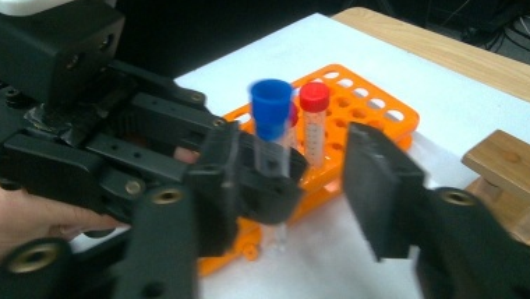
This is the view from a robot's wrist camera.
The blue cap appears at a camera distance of 11.0 centimetres.
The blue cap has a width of 1.3 centimetres.
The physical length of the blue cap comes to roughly 2.2 centimetres.
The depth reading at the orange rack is 29.3 centimetres.
